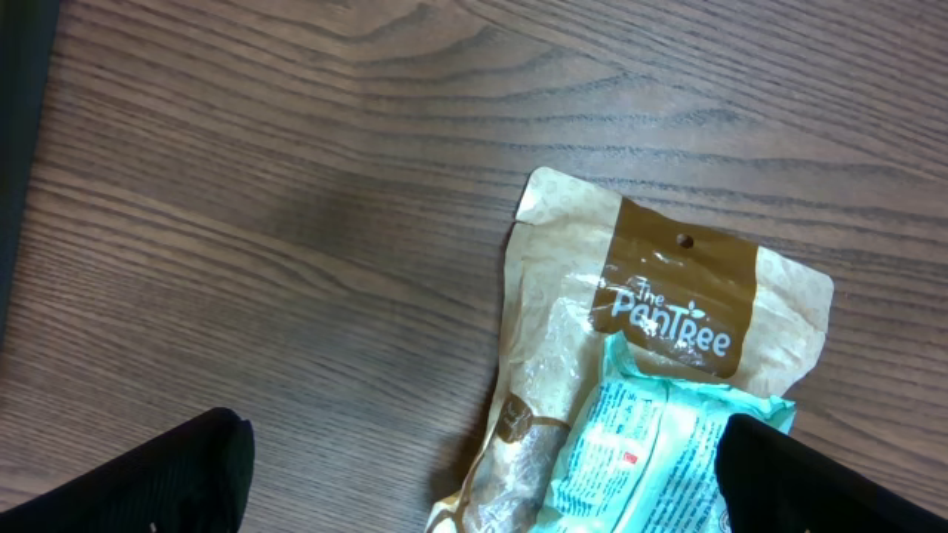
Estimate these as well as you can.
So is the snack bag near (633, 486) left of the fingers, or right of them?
right
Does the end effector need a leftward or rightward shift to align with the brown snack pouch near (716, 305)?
right
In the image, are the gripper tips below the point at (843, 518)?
no
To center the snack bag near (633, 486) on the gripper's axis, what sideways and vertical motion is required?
0.066 meters right / 0.096 meters down
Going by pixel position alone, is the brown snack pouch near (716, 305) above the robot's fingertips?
yes
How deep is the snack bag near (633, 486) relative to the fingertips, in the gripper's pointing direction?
0.067 meters
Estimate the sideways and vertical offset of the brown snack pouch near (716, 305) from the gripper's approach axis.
0.106 meters right / 0.035 meters down
